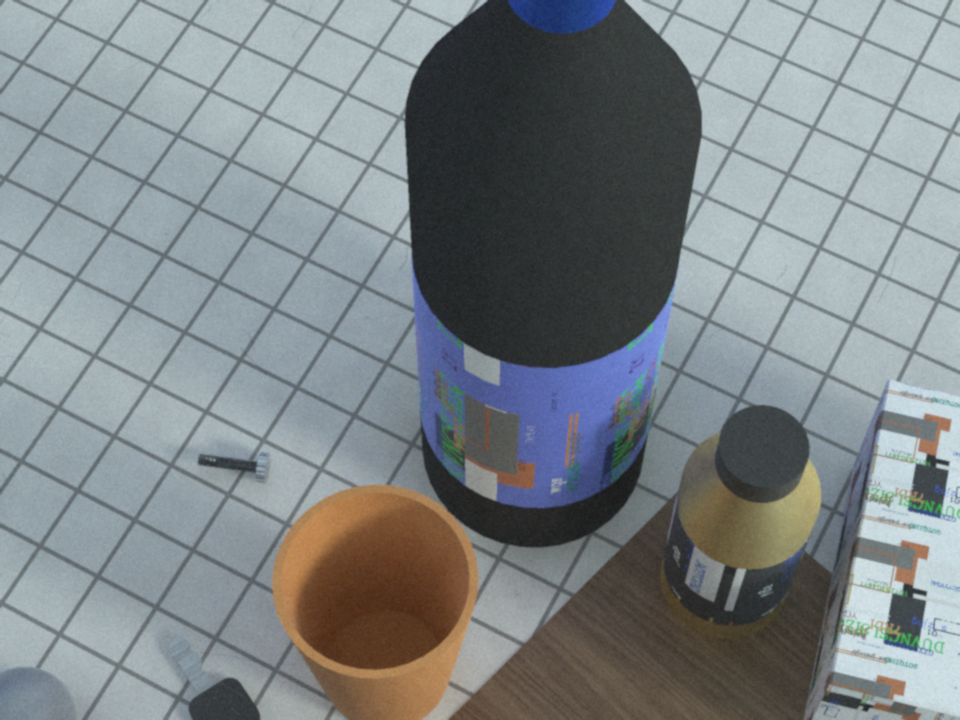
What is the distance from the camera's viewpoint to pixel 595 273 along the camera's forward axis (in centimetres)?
60.7

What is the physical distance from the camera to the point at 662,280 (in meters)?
0.64

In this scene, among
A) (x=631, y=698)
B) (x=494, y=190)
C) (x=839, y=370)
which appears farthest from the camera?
(x=839, y=370)

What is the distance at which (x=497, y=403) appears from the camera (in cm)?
68.8

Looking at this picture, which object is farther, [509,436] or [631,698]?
[631,698]

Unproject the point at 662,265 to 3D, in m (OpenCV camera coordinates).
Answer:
(0.056, -0.029, 0.632)

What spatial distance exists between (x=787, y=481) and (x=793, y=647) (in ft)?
0.41

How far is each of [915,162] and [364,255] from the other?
23.7 centimetres

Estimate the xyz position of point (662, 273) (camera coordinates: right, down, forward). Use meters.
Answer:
(0.056, -0.027, 0.638)

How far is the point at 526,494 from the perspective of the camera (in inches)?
29.52

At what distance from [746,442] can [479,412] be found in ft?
0.30

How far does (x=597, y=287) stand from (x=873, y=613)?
17.1cm

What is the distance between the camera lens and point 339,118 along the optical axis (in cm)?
88.5

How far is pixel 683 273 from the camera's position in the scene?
0.85 metres

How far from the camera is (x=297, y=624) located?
710mm

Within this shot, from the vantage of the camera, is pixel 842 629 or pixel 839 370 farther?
pixel 839 370

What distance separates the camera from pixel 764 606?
75.4 cm
